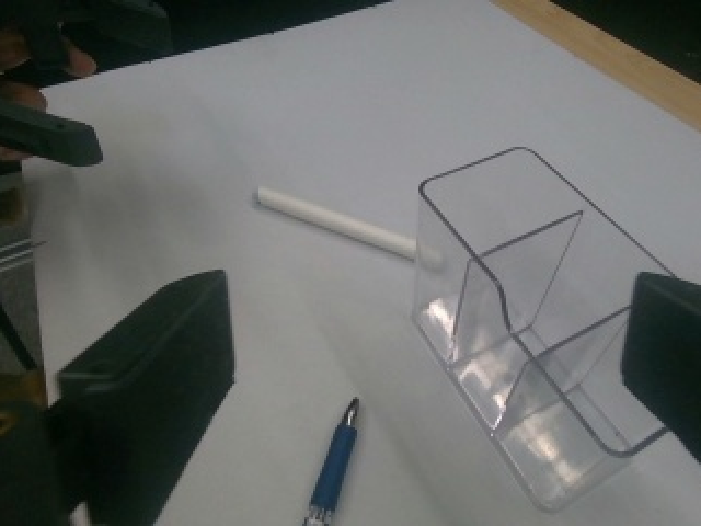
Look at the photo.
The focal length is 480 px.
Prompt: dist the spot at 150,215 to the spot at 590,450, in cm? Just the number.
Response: 31.1

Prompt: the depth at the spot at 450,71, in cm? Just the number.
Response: 46.0

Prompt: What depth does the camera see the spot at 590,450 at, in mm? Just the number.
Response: 155

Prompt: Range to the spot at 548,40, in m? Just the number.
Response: 0.489

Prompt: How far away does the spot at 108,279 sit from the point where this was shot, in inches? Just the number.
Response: 12.3

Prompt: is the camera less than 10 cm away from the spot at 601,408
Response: no

